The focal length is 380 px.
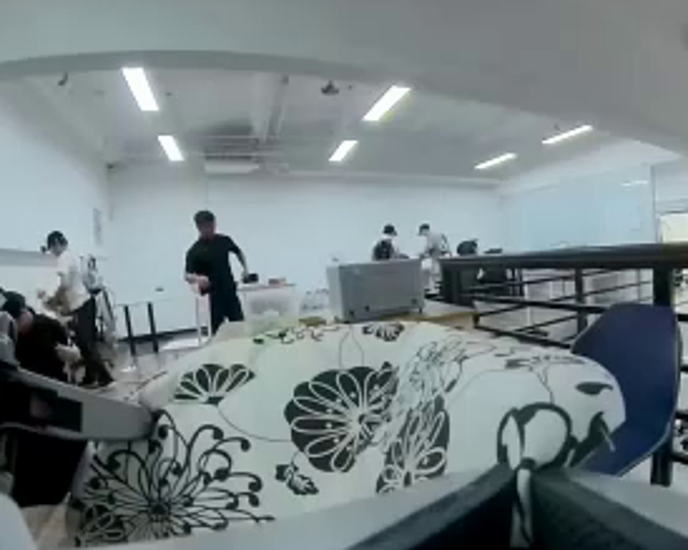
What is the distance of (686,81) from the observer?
9.474ft

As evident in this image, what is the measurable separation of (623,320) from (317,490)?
1.211m

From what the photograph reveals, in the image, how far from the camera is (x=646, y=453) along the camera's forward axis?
773 millimetres

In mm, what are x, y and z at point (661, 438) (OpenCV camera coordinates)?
(891, 515, 794)

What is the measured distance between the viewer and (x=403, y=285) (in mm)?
1883

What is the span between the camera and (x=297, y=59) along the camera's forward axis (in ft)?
7.125

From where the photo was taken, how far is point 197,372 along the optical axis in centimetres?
32.7

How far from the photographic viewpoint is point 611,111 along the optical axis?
2697 mm

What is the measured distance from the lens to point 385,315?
1.865 metres

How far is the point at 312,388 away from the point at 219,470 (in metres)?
0.095

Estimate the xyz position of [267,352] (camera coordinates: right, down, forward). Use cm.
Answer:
(-6.7, 6.5, 34.5)

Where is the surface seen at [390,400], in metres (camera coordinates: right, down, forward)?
(0.033, 0.102, 0.306)

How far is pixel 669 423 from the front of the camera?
80.3cm

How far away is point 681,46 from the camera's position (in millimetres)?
2824
